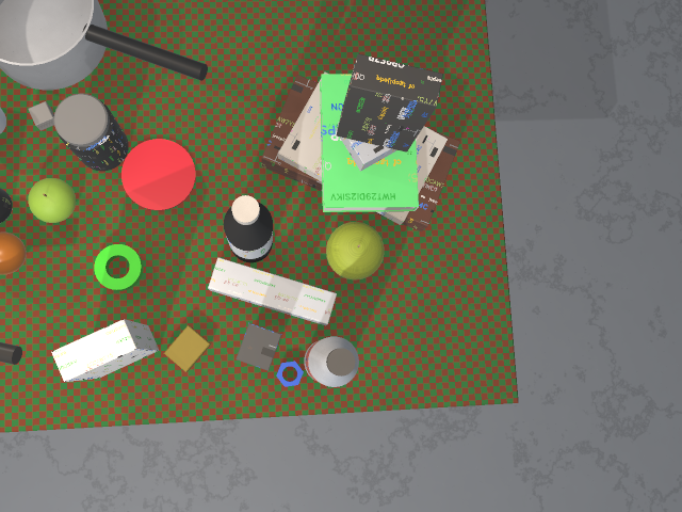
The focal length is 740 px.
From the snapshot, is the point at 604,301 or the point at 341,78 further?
the point at 604,301

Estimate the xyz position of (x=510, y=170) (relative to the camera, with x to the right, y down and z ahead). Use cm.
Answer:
(40.5, -20.4, 177.9)

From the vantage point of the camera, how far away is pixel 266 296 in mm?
992

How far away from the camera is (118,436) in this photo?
1.614 meters

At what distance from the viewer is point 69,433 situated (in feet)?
5.267

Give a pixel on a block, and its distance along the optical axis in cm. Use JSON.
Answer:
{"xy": [42, 115], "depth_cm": 101.1}

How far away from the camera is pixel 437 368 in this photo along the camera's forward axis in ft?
3.411

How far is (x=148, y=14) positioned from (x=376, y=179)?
0.424 m

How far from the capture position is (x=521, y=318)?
1733mm

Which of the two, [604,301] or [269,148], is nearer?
[269,148]

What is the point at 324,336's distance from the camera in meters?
1.031

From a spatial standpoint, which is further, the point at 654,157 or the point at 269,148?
the point at 654,157

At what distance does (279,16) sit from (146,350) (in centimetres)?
52.1

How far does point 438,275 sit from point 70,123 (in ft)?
1.737

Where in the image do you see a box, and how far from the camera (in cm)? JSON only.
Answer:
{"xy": [272, 291], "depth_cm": 99.3}

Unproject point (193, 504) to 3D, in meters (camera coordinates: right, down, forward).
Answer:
(-0.321, 0.538, 1.610)

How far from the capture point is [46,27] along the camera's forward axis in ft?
3.445

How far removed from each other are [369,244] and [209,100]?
0.317 metres

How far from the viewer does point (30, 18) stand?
3.443 feet
